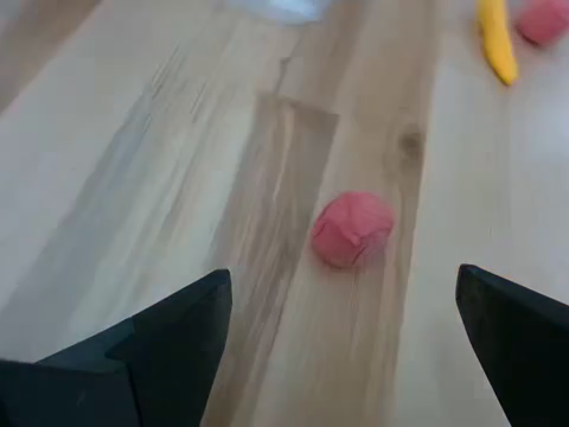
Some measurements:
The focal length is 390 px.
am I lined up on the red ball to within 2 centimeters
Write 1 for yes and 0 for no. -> 1
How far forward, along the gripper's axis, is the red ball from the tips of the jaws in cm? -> 2.8
